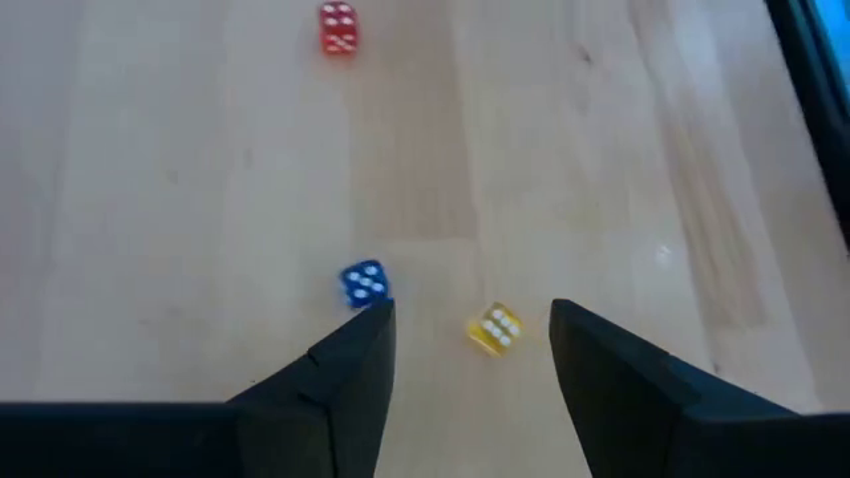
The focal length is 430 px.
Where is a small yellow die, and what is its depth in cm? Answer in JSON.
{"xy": [494, 327], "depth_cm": 15.4}
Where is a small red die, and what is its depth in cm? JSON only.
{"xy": [339, 28], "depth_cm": 18.1}
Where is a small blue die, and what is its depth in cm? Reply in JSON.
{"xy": [361, 282], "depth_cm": 14.4}
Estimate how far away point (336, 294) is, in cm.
15.8
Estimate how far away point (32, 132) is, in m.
0.15
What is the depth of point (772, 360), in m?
0.18
